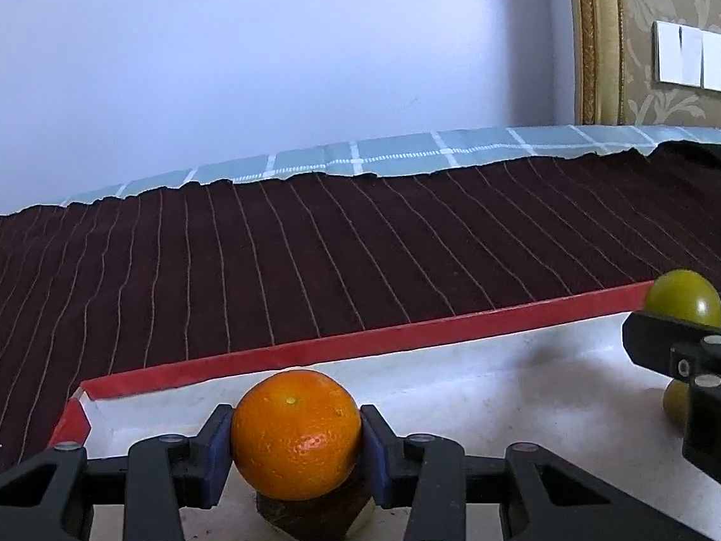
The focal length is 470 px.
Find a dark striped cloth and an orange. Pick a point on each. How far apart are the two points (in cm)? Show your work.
Dark striped cloth: pixel (38, 302), depth ≈ 33.4 cm
Orange: pixel (294, 433), depth ≈ 12.4 cm
Gap across the image ≈ 20.6 cm
Depth gap = 33.4 - 12.4 = 21.0 cm
Total distance = √(gap across the image² + depth gap²) = √(20.6² + 21.0²) = 29.4 cm
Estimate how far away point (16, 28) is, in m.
0.654
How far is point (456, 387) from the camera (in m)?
0.200
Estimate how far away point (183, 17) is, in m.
0.633
